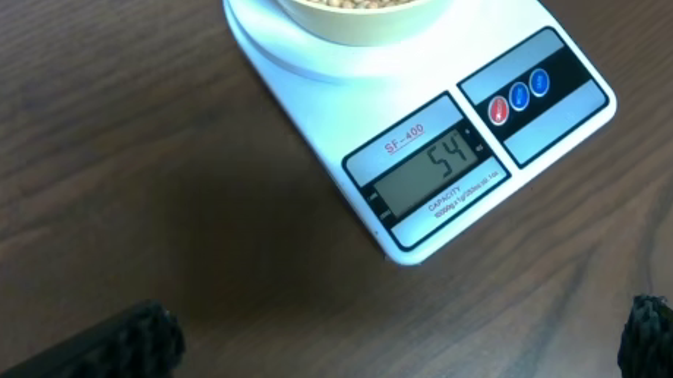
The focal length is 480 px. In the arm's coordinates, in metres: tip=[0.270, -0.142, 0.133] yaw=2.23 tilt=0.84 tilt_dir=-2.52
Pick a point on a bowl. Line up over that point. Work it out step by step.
Bowl: pixel (362, 16)
Going straight down, the gripper lands at: (389, 346)
Error right in the image ≈ -0.016 m
Error up in the image ≈ 0.128 m
Image right, in the arm's axes = (cos(yaw), sin(yaw)) = (cos(2.23), sin(2.23)) = (-0.612, 0.790)
Image up, in the arm's axes = (-sin(yaw), cos(yaw)) = (-0.790, -0.612)
Move = error right × image right + error up × image up = -0.016 × (-0.612, 0.790) + 0.128 × (-0.790, -0.612) = (-0.091, -0.091) m
Target = tip + move = (0.270, -0.142) + (-0.091, -0.091) = (0.179, -0.233) m
Distance to move = √((-0.091)² + (-0.091)²) = 0.129 m
Lined up already (within 0.02 m)? 0.129 ≥ 0.02, so no
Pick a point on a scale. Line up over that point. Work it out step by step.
Scale: pixel (547, 120)
Going straight down, the gripper lands at: (389, 346)
Error right in the image ≈ 0.081 m
Error up in the image ≈ 0.111 m
Image right, in the arm's axes = (cos(yaw), sin(yaw)) = (cos(2.23), sin(2.23)) = (-0.612, 0.790)
Image up, in the arm's axes = (-sin(yaw), cos(yaw)) = (-0.790, -0.612)
Move = error right × image right + error up × image up = 0.081 × (-0.612, 0.790) + 0.111 × (-0.790, -0.612) = (-0.137, -0.004) m
Target = tip + move = (0.270, -0.142) + (-0.137, -0.004) = (0.133, -0.146) m
Distance to move = √((-0.137)² + (-0.004)²) = 0.137 m
Lined up already (within 0.02 m)? 0.137 ≥ 0.02, so no
